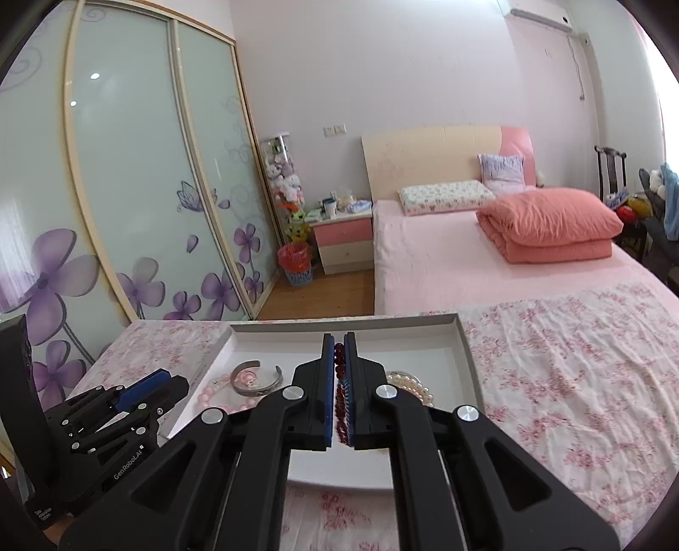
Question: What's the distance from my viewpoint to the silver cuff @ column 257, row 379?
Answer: 0.29 m.

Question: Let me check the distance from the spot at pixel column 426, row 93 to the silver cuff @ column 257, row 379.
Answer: 2.20 m.

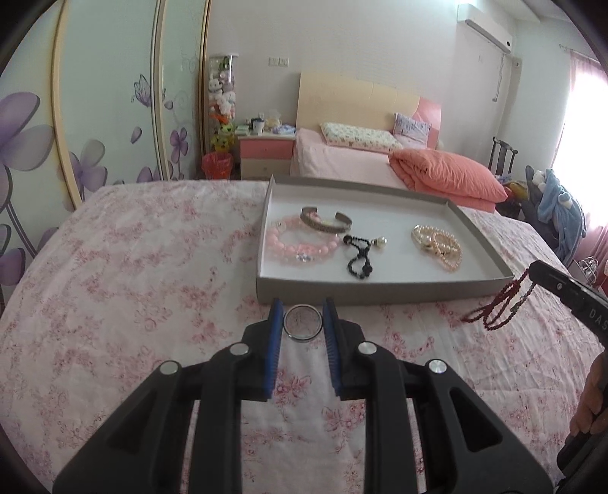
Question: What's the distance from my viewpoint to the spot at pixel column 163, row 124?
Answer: 1.10 m.

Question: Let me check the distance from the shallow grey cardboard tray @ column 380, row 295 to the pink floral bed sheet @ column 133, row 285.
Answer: 0.24 m.

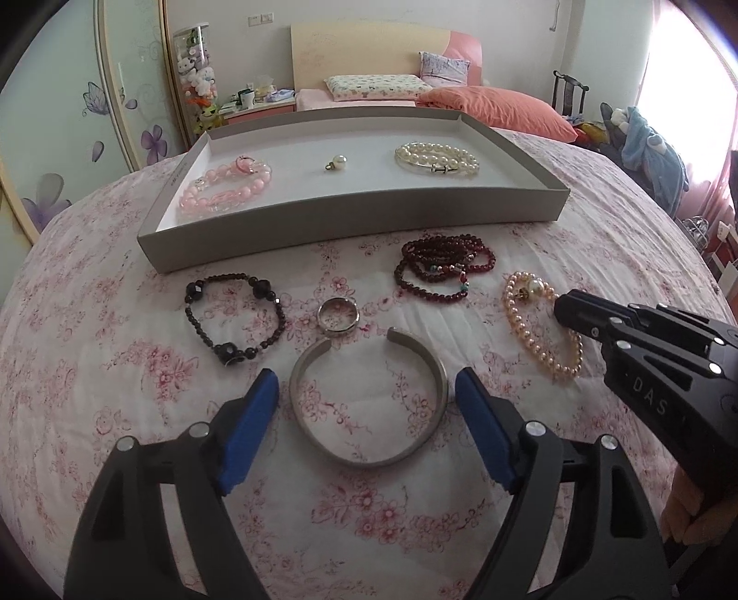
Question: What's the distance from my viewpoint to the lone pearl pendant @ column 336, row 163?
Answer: 0.22 m.

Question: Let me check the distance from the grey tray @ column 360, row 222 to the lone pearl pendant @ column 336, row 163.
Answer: 0.10 m.

